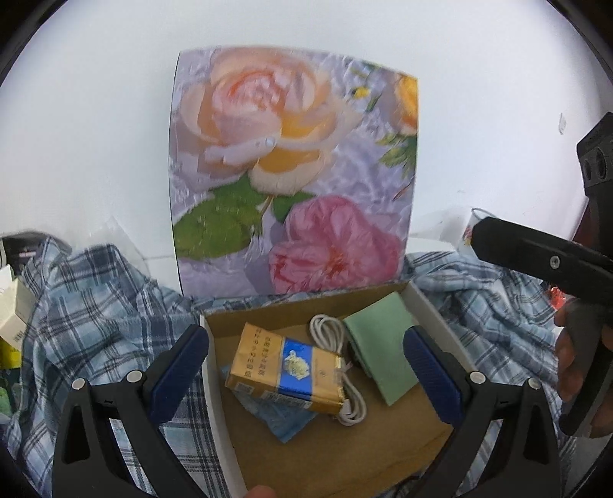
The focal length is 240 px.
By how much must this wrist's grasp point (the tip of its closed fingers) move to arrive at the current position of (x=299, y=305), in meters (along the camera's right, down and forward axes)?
(-0.006, 0.011, 0.096)

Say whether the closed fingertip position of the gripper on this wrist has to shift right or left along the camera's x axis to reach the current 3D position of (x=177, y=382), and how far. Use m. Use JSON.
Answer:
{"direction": "left", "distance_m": 0.051}

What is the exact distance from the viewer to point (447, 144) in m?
0.354

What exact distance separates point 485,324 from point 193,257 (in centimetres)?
39.6

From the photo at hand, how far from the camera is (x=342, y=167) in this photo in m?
0.249

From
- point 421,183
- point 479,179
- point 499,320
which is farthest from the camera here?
point 479,179

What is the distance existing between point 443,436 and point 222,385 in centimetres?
22.1

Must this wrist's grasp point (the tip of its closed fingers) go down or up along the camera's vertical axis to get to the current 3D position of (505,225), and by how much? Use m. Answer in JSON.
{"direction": "up", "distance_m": 0.049}

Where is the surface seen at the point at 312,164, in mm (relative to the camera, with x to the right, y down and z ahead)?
(6, -101, 240)

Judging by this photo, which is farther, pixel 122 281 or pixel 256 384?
pixel 122 281

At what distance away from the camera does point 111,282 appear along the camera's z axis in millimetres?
204

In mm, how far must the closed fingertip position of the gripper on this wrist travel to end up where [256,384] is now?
60

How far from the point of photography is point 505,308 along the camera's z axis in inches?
10.05

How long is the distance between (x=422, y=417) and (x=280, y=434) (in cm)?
14.0

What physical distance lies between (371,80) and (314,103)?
8.3 cm

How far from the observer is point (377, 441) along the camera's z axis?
0.156 meters

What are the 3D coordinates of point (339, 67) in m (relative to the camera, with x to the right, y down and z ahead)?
(0.038, -0.218, 0.202)

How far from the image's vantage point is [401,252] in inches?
12.21

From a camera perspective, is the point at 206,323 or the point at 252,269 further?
the point at 252,269

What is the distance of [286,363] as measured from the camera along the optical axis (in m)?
0.161

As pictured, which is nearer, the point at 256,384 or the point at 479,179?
the point at 256,384

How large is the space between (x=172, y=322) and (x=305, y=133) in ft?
0.771

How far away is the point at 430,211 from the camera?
0.444 m

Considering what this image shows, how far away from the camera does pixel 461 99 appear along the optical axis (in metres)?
0.298

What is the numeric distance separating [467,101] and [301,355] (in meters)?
0.515

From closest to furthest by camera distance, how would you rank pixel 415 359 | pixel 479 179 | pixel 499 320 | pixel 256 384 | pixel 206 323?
pixel 415 359, pixel 256 384, pixel 206 323, pixel 499 320, pixel 479 179

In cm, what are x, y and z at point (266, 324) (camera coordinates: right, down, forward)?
(-3.9, 6.5, 22.5)
